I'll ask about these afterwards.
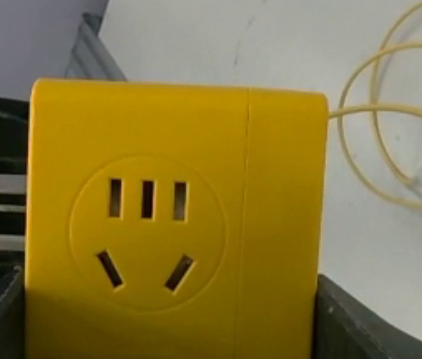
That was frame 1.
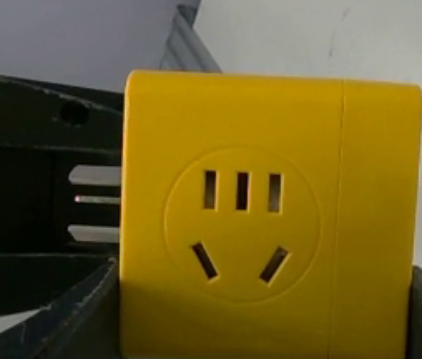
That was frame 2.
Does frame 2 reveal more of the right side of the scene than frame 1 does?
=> No.
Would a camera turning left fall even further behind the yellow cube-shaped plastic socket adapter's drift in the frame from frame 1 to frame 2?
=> Yes.
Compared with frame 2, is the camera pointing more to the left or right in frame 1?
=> Right.
